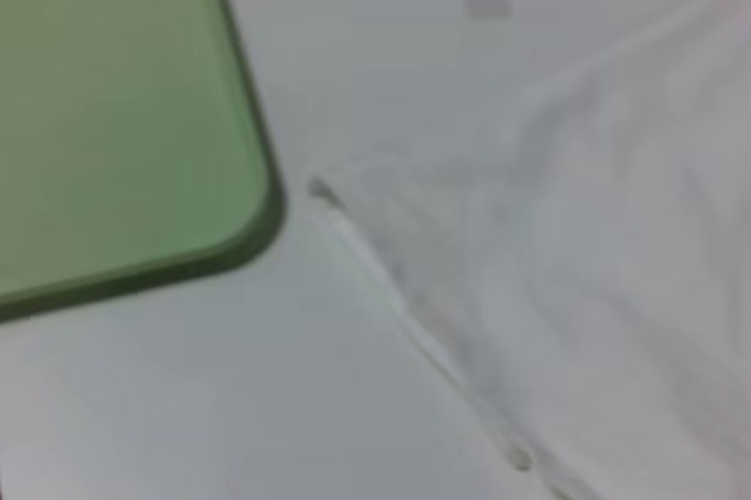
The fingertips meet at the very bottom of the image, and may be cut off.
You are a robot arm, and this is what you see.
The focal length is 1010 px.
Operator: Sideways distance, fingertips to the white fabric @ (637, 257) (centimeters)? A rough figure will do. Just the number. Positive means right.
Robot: +10
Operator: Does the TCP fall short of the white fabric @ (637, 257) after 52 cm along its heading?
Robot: No
